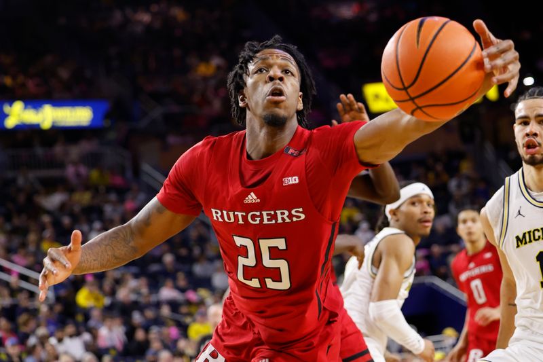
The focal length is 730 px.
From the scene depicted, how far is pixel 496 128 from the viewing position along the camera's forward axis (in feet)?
69.1

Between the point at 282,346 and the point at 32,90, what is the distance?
15.8 meters

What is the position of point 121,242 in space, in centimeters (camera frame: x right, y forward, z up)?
(-87, 423, -35)

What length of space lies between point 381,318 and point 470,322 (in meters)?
2.12

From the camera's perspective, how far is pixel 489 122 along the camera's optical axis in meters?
21.1

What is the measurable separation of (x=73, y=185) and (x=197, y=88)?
4.71m

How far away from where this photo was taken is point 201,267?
14.3m

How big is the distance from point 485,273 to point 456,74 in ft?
14.8

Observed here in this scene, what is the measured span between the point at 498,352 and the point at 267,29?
1938cm

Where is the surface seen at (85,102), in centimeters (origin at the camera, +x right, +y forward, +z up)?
(-463, 1819, 195)

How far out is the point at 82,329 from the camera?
1138 cm

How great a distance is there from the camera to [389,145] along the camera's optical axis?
324cm

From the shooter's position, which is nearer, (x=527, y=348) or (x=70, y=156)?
(x=527, y=348)

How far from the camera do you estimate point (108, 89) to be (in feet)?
64.4

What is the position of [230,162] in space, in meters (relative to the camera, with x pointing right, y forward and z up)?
(-0.22, 3.87, 0.10)

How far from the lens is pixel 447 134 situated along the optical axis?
20.7m

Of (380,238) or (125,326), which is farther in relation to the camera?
(125,326)

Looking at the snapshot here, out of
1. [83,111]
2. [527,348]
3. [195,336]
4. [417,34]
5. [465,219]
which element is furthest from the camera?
[83,111]

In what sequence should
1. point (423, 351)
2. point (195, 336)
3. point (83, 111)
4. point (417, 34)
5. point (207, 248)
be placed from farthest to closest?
point (83, 111) → point (207, 248) → point (195, 336) → point (423, 351) → point (417, 34)

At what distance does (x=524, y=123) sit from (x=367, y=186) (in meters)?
1.18

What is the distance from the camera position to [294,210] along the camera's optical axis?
3.52 metres

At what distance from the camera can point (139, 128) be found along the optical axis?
61.3 feet

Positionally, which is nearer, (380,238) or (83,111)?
(380,238)
